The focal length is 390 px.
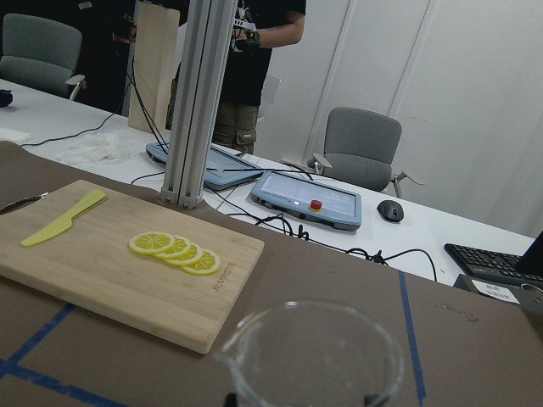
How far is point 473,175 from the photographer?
8.096 feet

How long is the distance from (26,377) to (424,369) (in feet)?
1.39

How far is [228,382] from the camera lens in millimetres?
389

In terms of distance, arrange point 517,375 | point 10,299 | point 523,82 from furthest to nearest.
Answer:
point 523,82, point 517,375, point 10,299

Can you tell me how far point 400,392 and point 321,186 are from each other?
0.79 meters

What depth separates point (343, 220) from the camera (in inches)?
38.91

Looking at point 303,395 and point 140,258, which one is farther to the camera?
point 140,258

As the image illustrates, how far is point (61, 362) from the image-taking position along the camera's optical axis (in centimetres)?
36.3

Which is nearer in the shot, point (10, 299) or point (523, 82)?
point (10, 299)

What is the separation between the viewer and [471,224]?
1.28 metres

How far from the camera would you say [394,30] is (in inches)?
88.09

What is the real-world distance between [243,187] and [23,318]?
730 mm

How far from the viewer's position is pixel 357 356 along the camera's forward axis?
1.521 feet

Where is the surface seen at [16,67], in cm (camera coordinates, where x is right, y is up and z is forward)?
(-154.9, 81.7, 236.3)

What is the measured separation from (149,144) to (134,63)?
0.30 m

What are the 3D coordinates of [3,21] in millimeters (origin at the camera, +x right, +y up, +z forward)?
(-1588, 1069, 2302)

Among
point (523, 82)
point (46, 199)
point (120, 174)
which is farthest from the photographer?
point (523, 82)

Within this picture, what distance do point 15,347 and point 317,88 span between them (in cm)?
229.7

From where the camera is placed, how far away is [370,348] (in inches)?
18.90

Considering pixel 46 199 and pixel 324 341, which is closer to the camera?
pixel 324 341

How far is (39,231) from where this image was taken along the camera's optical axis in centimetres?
49.9

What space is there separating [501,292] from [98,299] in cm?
72.2

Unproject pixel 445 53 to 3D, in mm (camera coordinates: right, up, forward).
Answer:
(988, 846, 2232)
